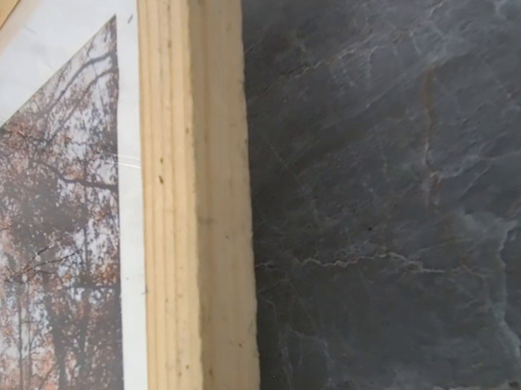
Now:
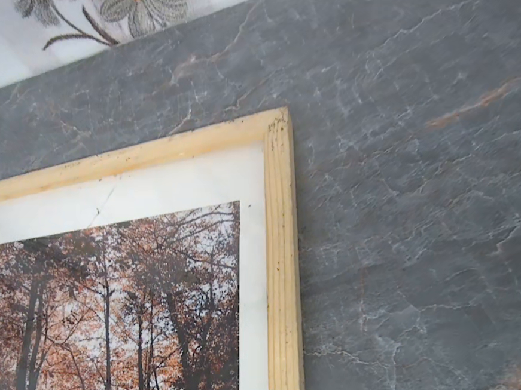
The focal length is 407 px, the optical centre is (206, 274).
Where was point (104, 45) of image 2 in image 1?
out of view
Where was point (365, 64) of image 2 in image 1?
out of view
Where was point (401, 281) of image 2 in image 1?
[519, 80]
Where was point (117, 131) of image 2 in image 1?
out of view
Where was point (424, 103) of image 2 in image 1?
out of view
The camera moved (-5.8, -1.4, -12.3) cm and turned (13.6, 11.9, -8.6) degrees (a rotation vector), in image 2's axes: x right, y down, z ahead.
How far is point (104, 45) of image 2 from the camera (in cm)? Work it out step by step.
Match in image 1: out of view, so can't triangulate
Depth by eye ~ 49.0 cm
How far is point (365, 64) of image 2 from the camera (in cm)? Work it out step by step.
Match in image 1: out of view, so can't triangulate
Depth by eye ~ 32.3 cm
